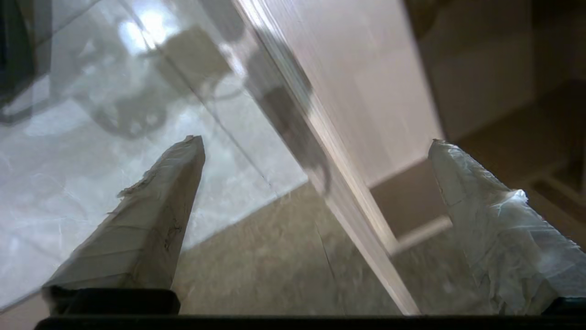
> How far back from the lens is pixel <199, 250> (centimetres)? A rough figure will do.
Estimated at 86 cm.
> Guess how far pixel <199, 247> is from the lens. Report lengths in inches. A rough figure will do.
34 in, roughly.
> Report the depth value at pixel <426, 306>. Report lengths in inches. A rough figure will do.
Depth: 17 in.
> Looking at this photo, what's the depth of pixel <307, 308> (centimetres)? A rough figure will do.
Around 55 cm.
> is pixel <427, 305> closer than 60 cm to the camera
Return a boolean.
True
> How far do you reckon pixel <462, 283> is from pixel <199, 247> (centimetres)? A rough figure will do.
I get 69 cm.
